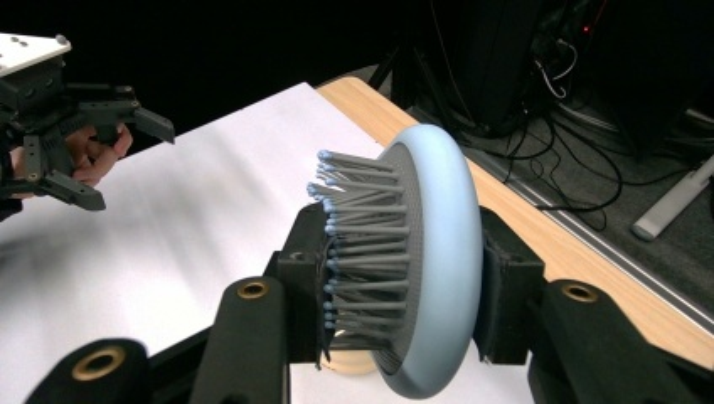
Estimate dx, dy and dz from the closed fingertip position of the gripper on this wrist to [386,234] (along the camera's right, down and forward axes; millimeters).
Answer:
(-2, 1, -27)

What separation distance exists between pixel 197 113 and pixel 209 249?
77.7cm

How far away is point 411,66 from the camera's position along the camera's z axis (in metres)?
1.52

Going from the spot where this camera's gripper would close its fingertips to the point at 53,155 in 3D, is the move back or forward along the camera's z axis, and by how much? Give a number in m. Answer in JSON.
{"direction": "forward", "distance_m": 0.199}

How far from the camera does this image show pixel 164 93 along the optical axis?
0.98 meters

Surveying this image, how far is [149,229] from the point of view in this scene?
453 mm

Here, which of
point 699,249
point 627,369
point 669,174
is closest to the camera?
point 627,369

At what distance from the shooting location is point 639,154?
128.0 centimetres

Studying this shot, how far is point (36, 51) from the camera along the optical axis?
27.9 cm

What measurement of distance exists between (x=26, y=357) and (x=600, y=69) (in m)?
1.86

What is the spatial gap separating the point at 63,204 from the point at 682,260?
1.59 meters

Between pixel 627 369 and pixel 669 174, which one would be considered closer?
pixel 627 369

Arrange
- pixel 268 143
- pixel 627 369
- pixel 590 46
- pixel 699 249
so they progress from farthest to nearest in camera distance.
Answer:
pixel 590 46 > pixel 699 249 > pixel 268 143 > pixel 627 369

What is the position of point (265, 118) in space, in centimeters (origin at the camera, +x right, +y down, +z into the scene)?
(-14.5, -13.3, 58.3)

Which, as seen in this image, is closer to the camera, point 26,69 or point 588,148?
point 26,69

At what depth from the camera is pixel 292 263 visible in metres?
0.07

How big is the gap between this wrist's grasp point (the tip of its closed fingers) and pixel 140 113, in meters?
0.34

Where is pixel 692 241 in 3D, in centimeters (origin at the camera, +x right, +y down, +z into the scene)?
(110.6, 13.1, 119.5)

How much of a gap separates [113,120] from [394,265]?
0.37m

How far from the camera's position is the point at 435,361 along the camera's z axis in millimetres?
75

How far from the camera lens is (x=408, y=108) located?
1682 millimetres

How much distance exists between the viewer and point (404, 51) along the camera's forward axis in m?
1.46

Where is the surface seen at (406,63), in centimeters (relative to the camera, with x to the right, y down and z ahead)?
(20.6, -56.9, 149.9)

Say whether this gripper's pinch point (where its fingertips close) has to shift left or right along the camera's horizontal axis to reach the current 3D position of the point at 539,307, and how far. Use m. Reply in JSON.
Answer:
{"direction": "right", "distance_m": 0.027}

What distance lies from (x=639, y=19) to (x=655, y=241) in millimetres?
760

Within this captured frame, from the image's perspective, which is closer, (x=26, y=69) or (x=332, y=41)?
(x=26, y=69)

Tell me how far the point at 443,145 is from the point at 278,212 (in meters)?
0.40
